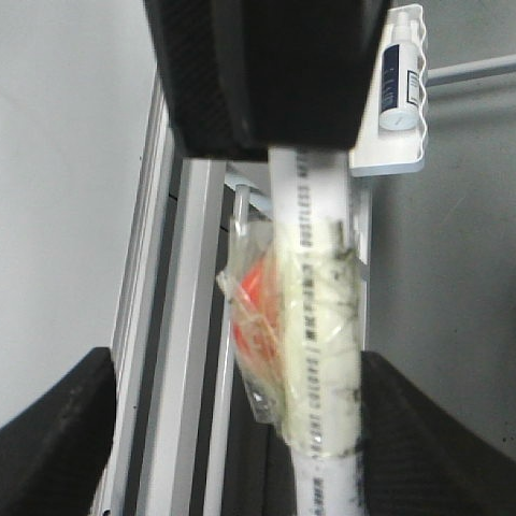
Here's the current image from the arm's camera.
Query: my fingertips and the marker, less than 0.045 m apart?
Result: Yes.
